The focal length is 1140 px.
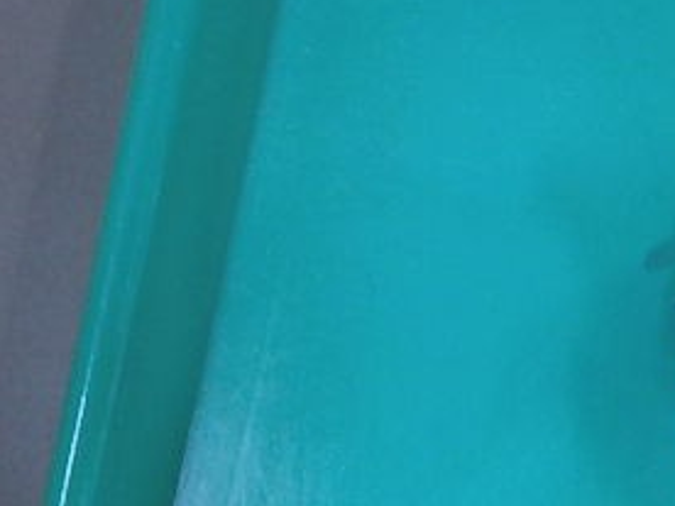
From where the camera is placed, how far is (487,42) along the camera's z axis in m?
0.261

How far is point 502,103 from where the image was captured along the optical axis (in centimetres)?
26.0

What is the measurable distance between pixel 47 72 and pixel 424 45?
88 millimetres

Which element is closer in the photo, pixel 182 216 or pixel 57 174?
pixel 182 216

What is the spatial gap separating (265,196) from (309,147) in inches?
0.59

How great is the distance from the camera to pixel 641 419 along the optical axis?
249 millimetres

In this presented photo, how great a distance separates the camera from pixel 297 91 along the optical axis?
26.8cm

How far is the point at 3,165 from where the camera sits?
0.281 m

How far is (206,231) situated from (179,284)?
1.4cm

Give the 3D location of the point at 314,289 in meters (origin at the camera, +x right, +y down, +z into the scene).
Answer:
(-0.005, 0.008, 0.264)

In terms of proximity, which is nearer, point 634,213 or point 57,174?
point 634,213

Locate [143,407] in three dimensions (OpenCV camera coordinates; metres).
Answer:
(-0.042, 0.034, 0.255)

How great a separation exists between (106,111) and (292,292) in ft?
0.198

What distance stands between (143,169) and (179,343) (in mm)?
40

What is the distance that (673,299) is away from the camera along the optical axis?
0.250 m

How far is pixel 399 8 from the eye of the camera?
26.5cm

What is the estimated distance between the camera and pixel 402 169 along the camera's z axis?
26.2cm

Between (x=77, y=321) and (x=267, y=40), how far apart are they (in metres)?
0.078

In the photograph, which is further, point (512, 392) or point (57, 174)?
point (57, 174)

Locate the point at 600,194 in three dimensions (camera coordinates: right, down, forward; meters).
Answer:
(0.059, -0.014, 0.254)

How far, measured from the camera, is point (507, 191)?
258mm
